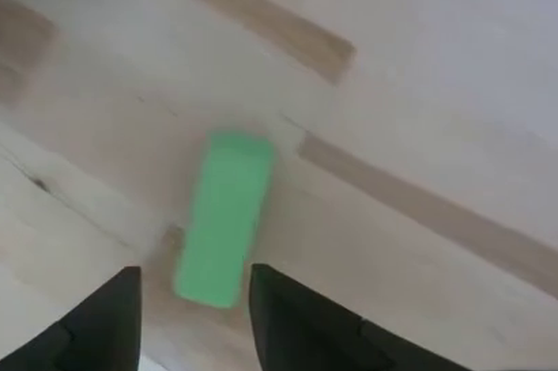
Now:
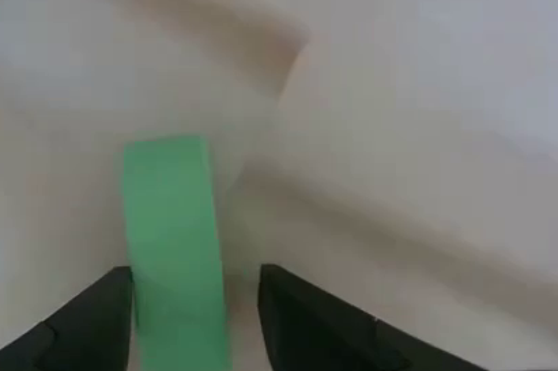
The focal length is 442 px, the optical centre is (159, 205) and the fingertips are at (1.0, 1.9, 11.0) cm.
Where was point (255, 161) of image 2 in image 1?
[312, 135]
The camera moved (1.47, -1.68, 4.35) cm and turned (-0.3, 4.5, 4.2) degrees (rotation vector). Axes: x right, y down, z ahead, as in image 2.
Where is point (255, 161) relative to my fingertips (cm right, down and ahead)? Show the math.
Same point in image 1: (312, 135)
Lens distortion: small
Corrected for the turn = (312, 135) rotated by (0.3, -4.5, -4.2) degrees = (269, 125)
Shift in y = 125 - 161 = -36 px
Pixels from centre = 125 - 205 = -80 px
Depth = (focal length * move down - pixels from centre * move ahead) / shift = (442 * (-1.68) - (-80) * 4.35) / (-36) = (-742.56 - (-348)) / (-36) = -394.56 / (-36) = 11.0 cm
Right of the camera = (x - centre x) * depth / focal length = (255 - 159) * 11.0 / 442 = 2.4 cm
Down from the camera = (y - centre y) * depth / focal length = (161 - 205) * 11.0 / 442 = -1.1 cm
From the fingertips = (right, down, depth) - fingertips = (2.4, -1.1, 11.0) - (1.0, 1.9, 11.0) = (1.4, -3.0, 0.0) cm
Between the fingers? no
